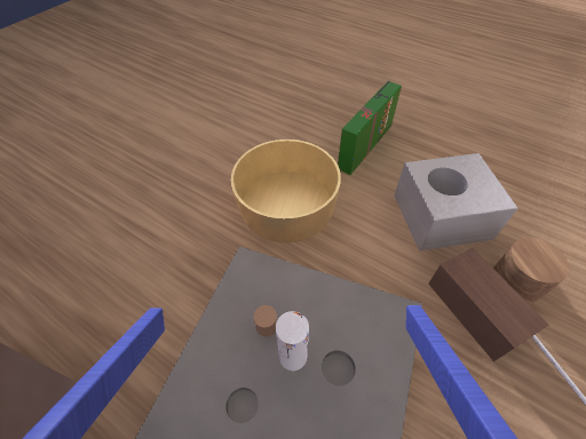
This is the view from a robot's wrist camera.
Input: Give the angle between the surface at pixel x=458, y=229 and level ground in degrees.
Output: 90 deg.
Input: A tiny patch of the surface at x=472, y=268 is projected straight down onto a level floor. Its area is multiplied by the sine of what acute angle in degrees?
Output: 90 deg.
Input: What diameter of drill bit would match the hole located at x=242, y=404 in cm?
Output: 1.9 cm.
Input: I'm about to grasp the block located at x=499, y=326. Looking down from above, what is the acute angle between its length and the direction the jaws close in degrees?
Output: 62 deg.
